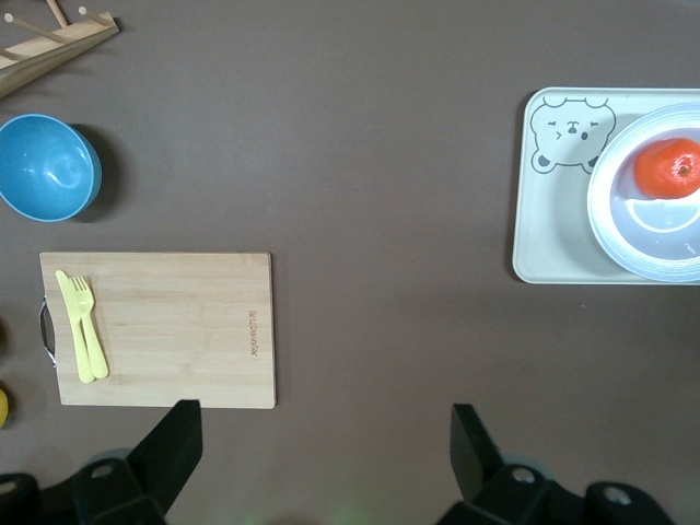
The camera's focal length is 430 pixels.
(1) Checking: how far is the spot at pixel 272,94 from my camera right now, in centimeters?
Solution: 56.7
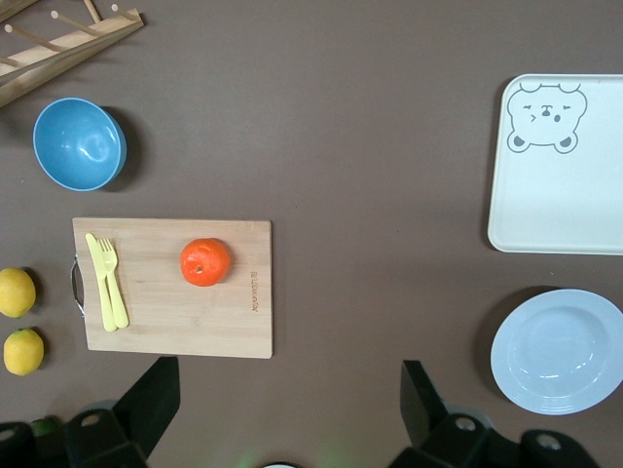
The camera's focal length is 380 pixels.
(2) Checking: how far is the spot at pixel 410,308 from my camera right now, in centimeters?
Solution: 63.3
